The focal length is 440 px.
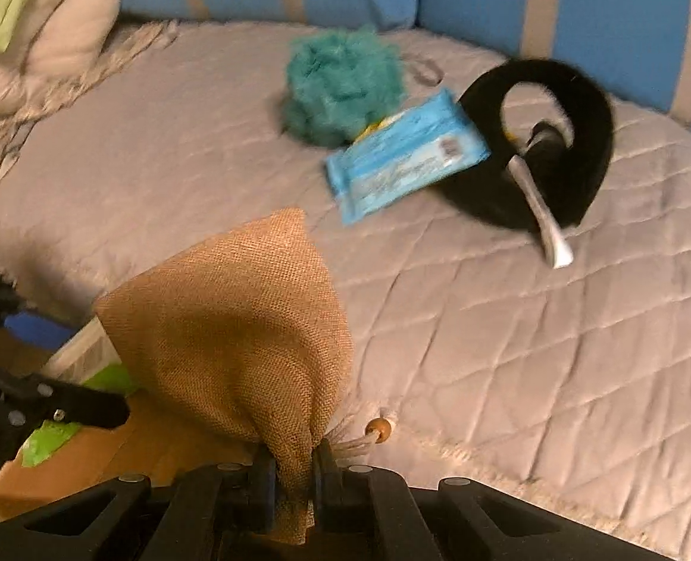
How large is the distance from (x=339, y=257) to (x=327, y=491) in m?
0.25

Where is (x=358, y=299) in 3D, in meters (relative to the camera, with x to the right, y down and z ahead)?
(0.009, 0.013, 0.313)

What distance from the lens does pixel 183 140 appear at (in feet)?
1.54

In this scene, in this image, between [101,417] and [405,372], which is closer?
[101,417]

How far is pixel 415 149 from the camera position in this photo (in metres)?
0.34

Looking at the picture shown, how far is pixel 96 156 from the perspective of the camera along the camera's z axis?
0.48 m

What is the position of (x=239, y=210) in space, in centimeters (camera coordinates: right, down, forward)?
(-9.1, -6.2, 37.9)

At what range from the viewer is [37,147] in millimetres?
535

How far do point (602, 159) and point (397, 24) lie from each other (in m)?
0.48

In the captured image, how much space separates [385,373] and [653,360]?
19.9 centimetres

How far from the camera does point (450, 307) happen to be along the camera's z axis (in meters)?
0.30

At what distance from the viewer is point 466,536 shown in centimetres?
6.7

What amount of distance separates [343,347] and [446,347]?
158 millimetres

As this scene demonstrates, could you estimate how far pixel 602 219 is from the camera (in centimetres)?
35.1

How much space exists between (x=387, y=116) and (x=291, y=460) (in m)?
0.35

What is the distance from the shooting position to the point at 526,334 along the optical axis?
0.28 meters

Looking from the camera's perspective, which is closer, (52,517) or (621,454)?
(52,517)

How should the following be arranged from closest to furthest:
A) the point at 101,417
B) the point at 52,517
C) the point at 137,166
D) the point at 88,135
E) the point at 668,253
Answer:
the point at 52,517 → the point at 101,417 → the point at 668,253 → the point at 137,166 → the point at 88,135

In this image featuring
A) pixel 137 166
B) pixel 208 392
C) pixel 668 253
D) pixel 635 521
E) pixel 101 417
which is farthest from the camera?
pixel 137 166

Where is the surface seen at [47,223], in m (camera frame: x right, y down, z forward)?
(-0.331, -0.075, 0.420)

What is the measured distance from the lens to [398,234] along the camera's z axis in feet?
1.15

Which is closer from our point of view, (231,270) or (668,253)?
(231,270)

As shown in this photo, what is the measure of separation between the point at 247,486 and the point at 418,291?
23.6 centimetres
